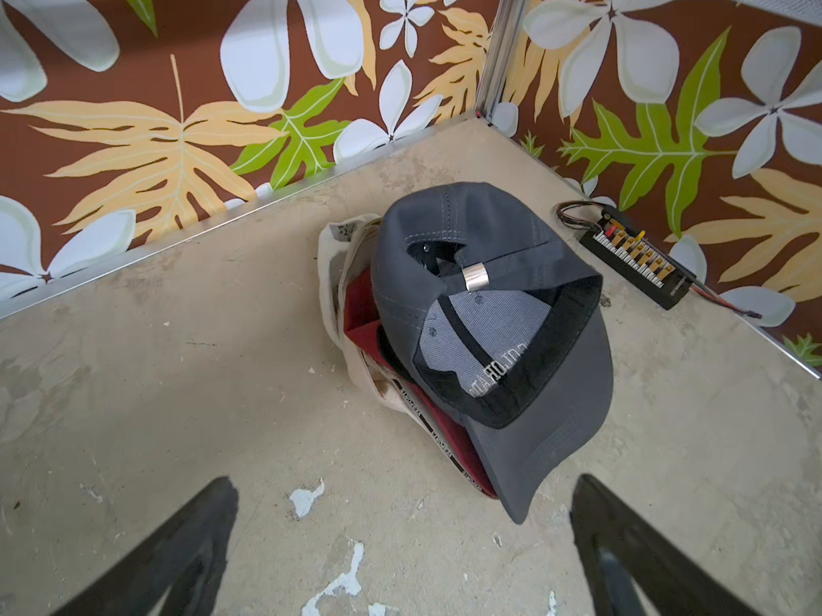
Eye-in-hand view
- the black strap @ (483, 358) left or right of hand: Right.
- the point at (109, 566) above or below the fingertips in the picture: Below.
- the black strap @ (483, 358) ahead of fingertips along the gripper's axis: 20.1 centimetres.
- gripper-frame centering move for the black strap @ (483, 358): 7.1 centimetres to the right, 9.8 centimetres down.
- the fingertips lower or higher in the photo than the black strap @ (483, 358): Lower.
